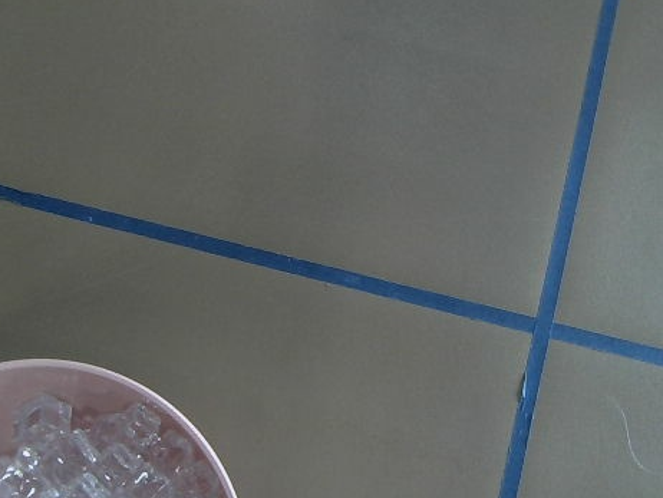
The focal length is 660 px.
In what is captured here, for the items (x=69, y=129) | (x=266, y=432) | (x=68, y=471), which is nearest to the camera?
(x=68, y=471)

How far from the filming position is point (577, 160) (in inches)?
16.69

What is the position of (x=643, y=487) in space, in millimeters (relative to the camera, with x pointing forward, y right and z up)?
(394, 185, -141)

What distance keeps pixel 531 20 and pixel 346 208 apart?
0.175 meters

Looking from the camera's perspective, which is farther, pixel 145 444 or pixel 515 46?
pixel 515 46

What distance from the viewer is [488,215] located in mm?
418

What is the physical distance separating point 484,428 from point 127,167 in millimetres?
274

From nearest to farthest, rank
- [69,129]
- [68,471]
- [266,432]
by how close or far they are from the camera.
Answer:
[68,471] → [266,432] → [69,129]

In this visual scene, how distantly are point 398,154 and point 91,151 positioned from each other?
19.6 centimetres

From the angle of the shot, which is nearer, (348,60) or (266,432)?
(266,432)

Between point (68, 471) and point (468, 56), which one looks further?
point (468, 56)

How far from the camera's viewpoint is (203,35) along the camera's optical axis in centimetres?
43.4

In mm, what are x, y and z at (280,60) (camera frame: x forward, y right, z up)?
(432, -33, 122)

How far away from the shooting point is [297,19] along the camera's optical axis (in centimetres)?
43.6

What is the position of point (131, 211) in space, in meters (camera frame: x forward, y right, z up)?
(0.416, -0.126, 0.023)

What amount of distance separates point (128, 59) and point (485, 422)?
1.054 feet

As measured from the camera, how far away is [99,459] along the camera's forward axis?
1.163 ft

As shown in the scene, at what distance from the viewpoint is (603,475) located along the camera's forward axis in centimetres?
39.4

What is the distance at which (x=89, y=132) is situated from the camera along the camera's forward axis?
1.389ft

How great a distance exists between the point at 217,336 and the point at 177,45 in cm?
19.1

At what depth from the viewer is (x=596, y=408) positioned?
1.314 feet

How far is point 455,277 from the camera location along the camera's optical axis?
0.412 meters

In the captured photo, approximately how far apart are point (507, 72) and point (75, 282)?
12.00 inches
